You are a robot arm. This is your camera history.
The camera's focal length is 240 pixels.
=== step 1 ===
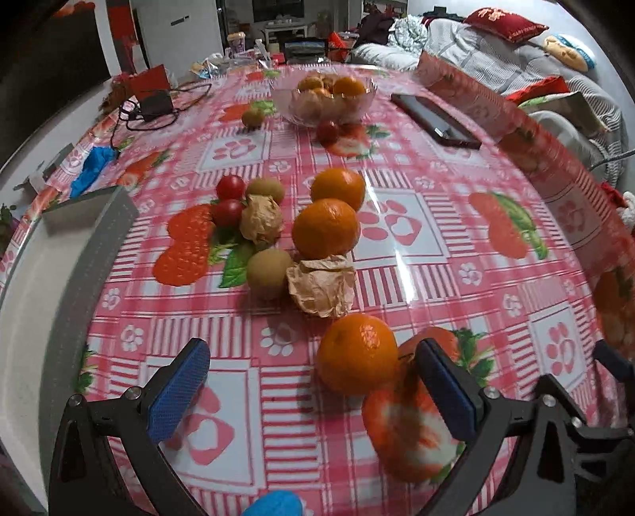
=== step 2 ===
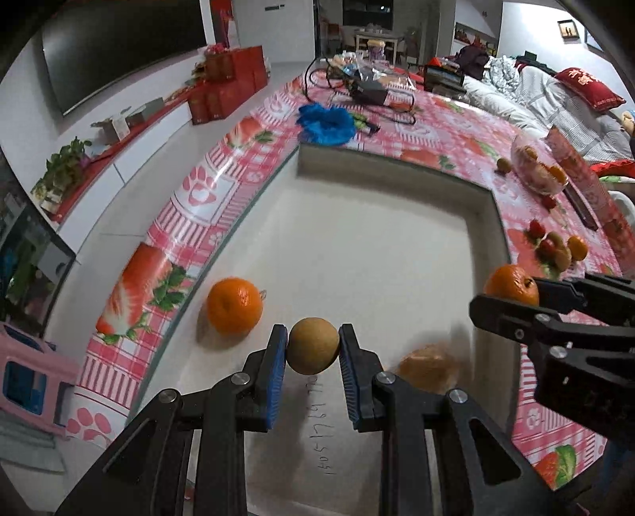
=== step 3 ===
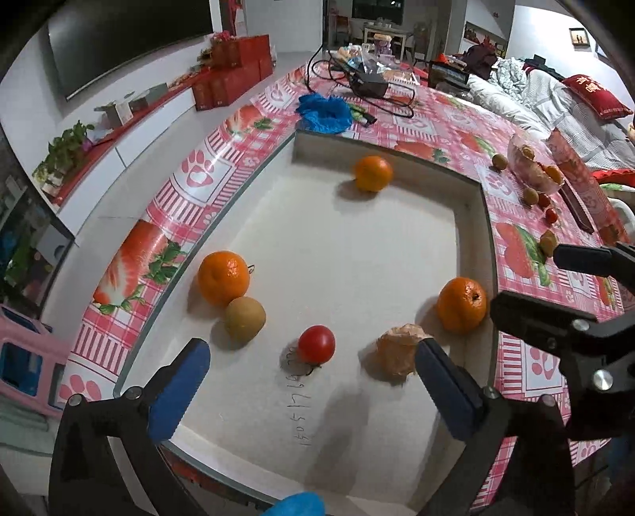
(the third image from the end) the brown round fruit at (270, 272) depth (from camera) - 11.6 cm
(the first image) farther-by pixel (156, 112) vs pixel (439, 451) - 23.6 cm
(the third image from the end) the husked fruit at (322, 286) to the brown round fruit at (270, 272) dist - 2.6 cm
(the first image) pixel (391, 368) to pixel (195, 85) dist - 67.8 cm
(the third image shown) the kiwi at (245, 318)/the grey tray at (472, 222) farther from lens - the grey tray
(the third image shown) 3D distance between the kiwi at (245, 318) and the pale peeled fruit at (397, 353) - 8.8 cm
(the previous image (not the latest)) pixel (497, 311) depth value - 9.2 cm
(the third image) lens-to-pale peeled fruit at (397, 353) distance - 12.5 cm
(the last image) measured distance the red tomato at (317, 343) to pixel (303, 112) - 33.8 cm
